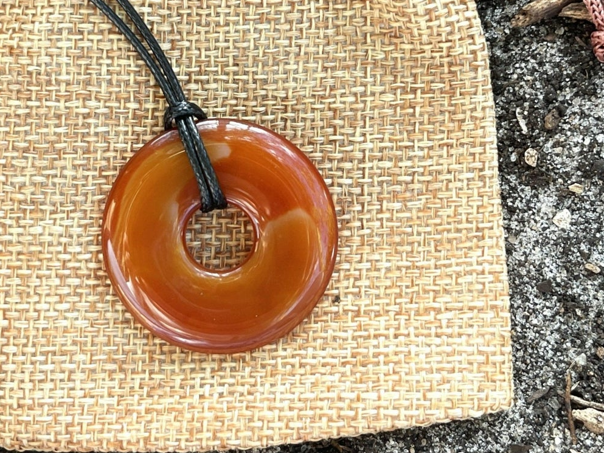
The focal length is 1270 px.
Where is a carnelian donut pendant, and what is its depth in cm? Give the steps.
Position in the image: (242, 286)
Edges: (105, 263), (334, 216)
Size in pixels = √((334 − 105)² + (263 − 216)²) = 234 px
Real size ≈ 3.9 cm
Depth = focal length × real size / size in pixels = 1270 × 3.9 / 234 = 21.2 cm
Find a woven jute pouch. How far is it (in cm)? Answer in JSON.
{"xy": [261, 47], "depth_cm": 22.3}
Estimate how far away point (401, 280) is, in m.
0.224
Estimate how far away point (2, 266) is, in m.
0.223
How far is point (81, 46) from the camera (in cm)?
22.2
